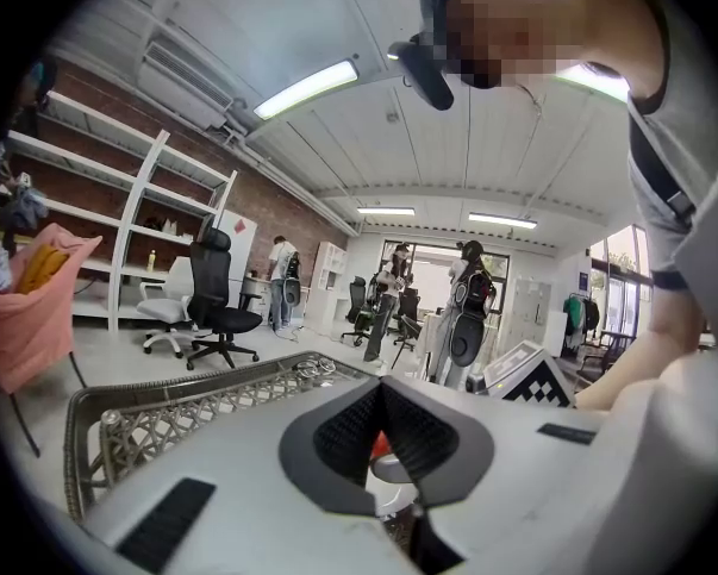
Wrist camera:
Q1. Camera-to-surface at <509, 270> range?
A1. 10.4 ft.

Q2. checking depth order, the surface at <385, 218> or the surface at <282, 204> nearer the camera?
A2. The surface at <282, 204>.

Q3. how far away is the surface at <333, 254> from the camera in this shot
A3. 13.0 ft.

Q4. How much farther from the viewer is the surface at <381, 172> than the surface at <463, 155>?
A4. 2.5 ft.

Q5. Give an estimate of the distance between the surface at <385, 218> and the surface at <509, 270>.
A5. 9.9 ft.

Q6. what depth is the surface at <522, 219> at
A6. 6.2 ft.

